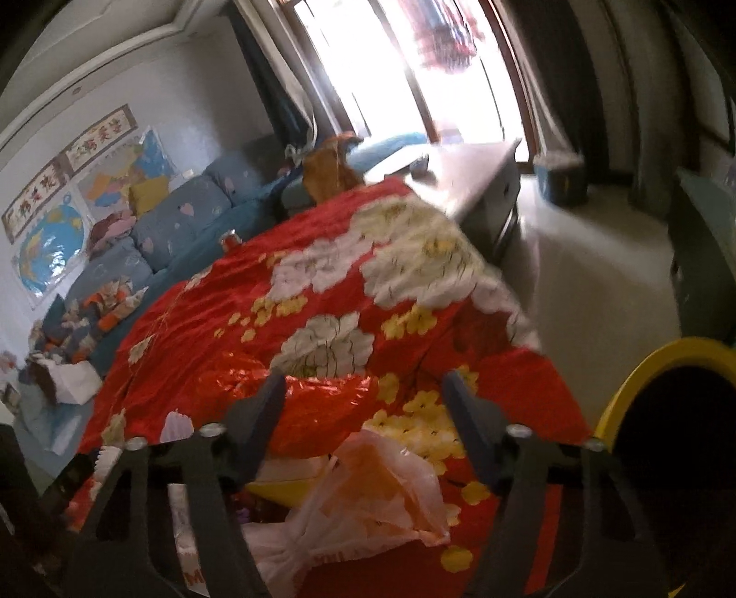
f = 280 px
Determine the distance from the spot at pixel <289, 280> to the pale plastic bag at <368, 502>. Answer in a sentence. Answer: Measured in 3D, the distance from the spot at pixel <289, 280> to the pale plastic bag at <368, 502> is 329 mm.
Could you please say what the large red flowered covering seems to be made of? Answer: It seems to be made of fabric.
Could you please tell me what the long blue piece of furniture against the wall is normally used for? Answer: It is a sofa, normally used for sitting or lounging on.
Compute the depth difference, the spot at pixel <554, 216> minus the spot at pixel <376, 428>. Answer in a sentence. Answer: Along the optical axis, the spot at pixel <554, 216> is offset behind the spot at pixel <376, 428> by 1003 mm.
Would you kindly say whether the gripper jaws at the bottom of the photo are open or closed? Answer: They are open.
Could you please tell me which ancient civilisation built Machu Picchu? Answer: The Inca
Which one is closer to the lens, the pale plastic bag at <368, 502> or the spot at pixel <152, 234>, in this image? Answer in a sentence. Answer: From the camera's viewpoint, the closer of the pale plastic bag at <368, 502> and the spot at pixel <152, 234> is the pale plastic bag at <368, 502>.
